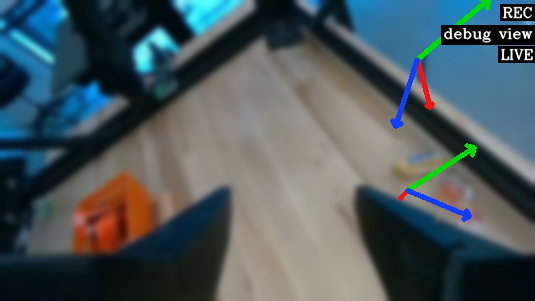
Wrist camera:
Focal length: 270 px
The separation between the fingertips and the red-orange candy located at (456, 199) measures 23.5 cm.
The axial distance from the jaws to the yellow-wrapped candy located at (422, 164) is 17.9 cm.
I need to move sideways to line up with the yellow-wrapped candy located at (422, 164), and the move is 15.3 cm to the right.
